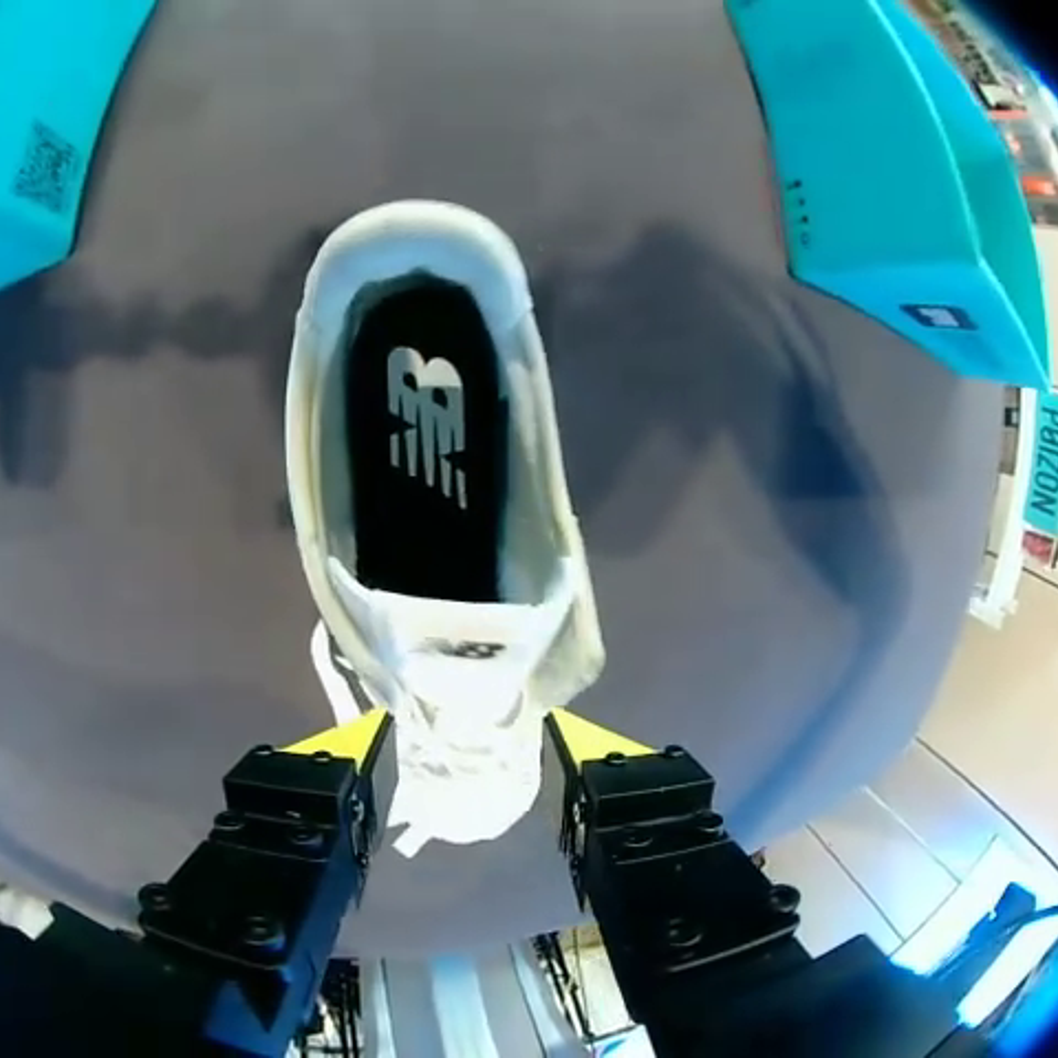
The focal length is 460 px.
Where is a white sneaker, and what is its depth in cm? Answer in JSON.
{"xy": [428, 490], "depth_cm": 17.0}
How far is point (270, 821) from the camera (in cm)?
7.0
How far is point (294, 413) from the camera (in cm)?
11.2
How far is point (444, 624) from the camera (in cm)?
11.3
